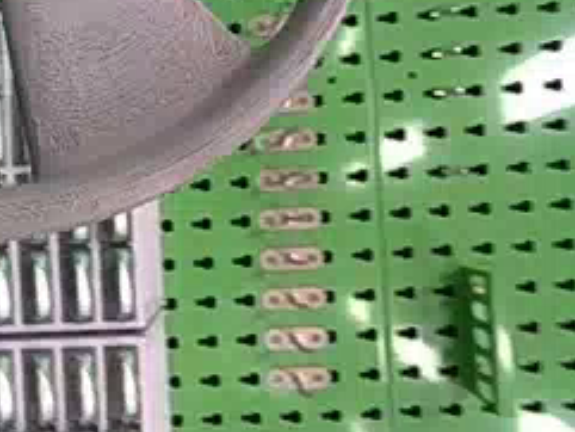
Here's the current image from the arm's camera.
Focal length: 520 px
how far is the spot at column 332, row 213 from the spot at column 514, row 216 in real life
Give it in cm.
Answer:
The real-world distance between the spot at column 514, row 216 and the spot at column 332, row 213 is approximately 22.3 cm.
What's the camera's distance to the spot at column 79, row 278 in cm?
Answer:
The spot at column 79, row 278 sits 48.5 cm from the camera.
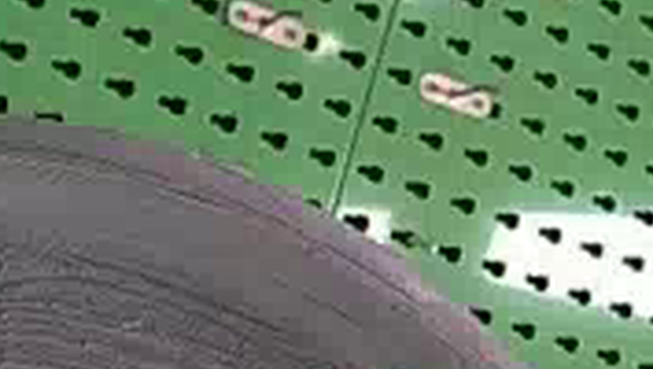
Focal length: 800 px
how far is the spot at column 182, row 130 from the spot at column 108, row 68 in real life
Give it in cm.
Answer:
The real-world distance between the spot at column 108, row 68 and the spot at column 182, row 130 is approximately 8.7 cm.
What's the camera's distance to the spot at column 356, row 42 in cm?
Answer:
The spot at column 356, row 42 sits 76.7 cm from the camera.
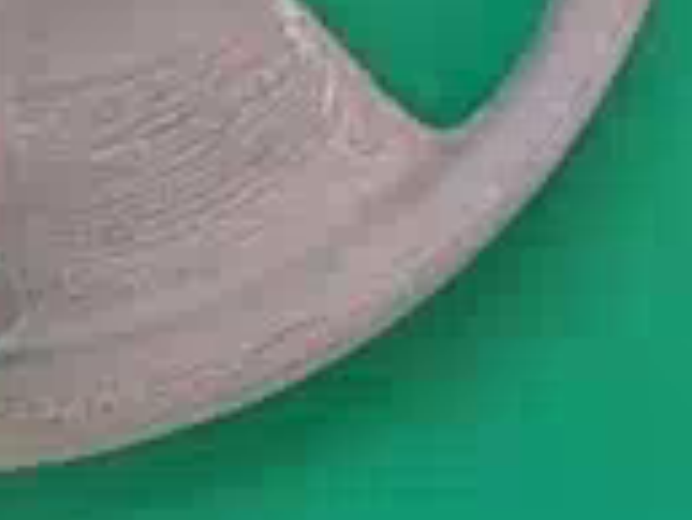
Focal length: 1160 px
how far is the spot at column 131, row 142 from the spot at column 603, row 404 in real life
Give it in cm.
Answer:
The real-world distance between the spot at column 603, row 404 and the spot at column 131, row 142 is approximately 11.8 cm.
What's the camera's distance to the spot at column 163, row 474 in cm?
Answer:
The spot at column 163, row 474 sits 22.2 cm from the camera.
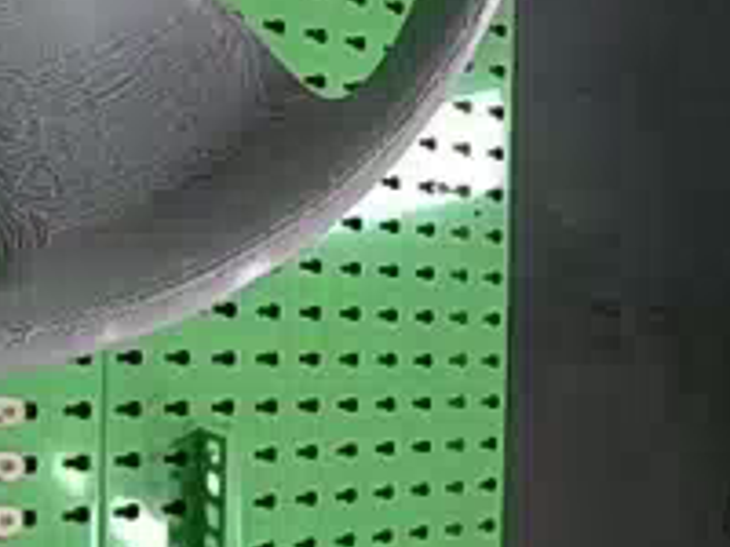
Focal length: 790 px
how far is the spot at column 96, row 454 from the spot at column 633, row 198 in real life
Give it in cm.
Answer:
The real-world distance between the spot at column 633, row 198 and the spot at column 96, row 454 is approximately 85.8 cm.
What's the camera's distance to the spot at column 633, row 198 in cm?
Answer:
The spot at column 633, row 198 sits 122.2 cm from the camera.
